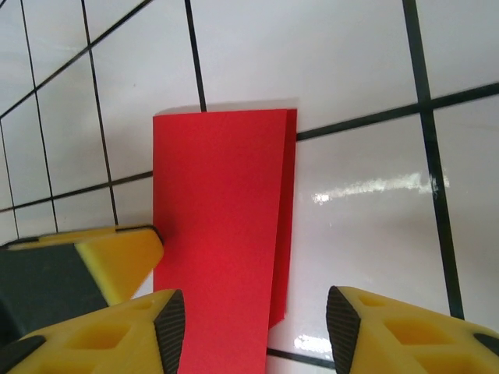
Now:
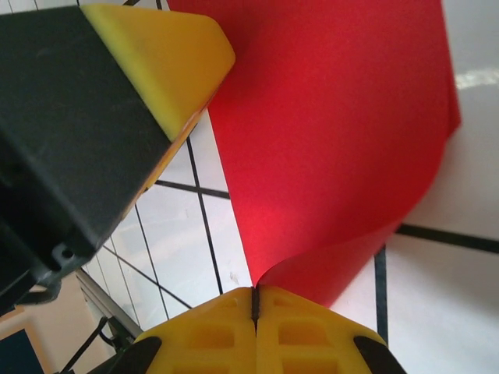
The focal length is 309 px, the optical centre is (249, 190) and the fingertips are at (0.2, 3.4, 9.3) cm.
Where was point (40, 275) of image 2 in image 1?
out of view
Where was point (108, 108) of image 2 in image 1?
[79, 299]
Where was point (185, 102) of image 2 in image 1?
[129, 285]
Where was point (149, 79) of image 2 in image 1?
[105, 281]
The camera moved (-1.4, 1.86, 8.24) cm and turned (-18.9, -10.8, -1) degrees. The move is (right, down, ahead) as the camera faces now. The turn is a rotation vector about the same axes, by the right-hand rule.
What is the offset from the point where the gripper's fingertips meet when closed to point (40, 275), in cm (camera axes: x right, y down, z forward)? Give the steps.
Same point in image 1: out of view, so can't triangulate
Estimated depth ≈ 8.6 cm
Right of the camera = (x − centre x) × depth / focal length = (40 − 249) × 8.6 / 309 = -5.8 cm
Down from the camera = (y − centre y) × depth / focal length = (275 − 190) × 8.6 / 309 = 2.4 cm
From the fingertips = (right, down, depth) − fingertips = (-5.8, 2.4, 8.6) − (0.2, 3.4, 9.3) = (-6.0, -1.0, -0.7) cm
Between the fingers? no
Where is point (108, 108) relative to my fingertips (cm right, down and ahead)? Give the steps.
Same point in image 1: (79, 299)
Lens distortion: small
Without the rotation = (79, 299) rotated by (18.9, 10.8, 1) degrees = (155, 187)
Disparity in y = 187 − 108 = 79 px
Pixels from centre = 187 − 190 = -3 px
Depth = (focal length × move down − pixels from centre × move ahead) / disparity = (309 × 1.86 − (-3) × 8.24) / 79 = (574.74 − (-24.72)) / 79 = 599.46 / 79 = 7.6 cm
Right of the camera = (x − centre x) × depth / focal length = (108 − 249) × 7.6 / 309 = -3.5 cm
Down from the camera = (y − centre y) × depth / focal length = (108 − 190) × 7.6 / 309 = -2.0 cm
From the fingertips = (right, down, depth) − fingertips = (-3.5, -2.0, 7.6) − (0.2, 3.4, 9.3) = (-3.7, -5.4, -1.7) cm
Between the fingers? no
